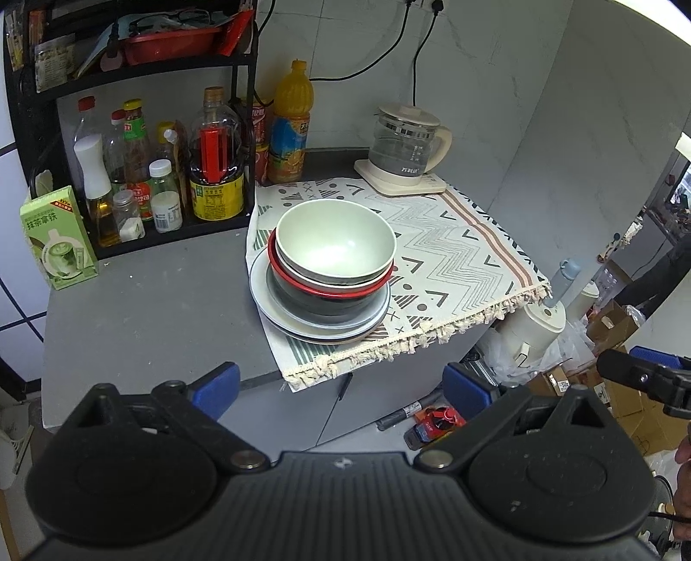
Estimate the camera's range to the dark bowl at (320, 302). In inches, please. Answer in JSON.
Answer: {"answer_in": 15}
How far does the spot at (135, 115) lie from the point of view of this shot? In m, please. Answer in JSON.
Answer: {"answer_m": 0.38}
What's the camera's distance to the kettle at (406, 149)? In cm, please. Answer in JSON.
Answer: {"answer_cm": 66}
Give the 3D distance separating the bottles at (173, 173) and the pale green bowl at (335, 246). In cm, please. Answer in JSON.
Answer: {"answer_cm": 31}
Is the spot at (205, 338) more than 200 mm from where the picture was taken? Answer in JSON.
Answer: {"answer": true}
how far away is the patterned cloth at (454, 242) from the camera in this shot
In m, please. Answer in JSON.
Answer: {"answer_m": 0.65}
